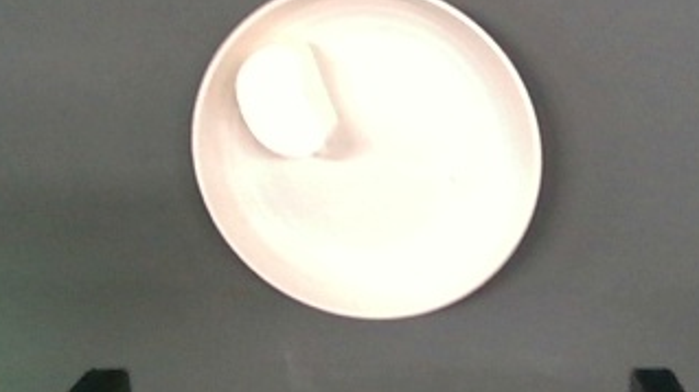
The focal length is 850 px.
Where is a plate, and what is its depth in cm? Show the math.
Location: (382, 226)
Edges: (241, 24), (492, 274)
Span in pixels = √((492 − 241)² + (274 − 24)²) = 354 px
Physical span ≈ 19.6 cm
Distance from the camera = focal length × physical span ÷ span in pixels = 850 × 19.6 ÷ 354 = 47.1 cm
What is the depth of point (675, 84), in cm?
46.5
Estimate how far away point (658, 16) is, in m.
0.46
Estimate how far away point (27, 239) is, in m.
0.54
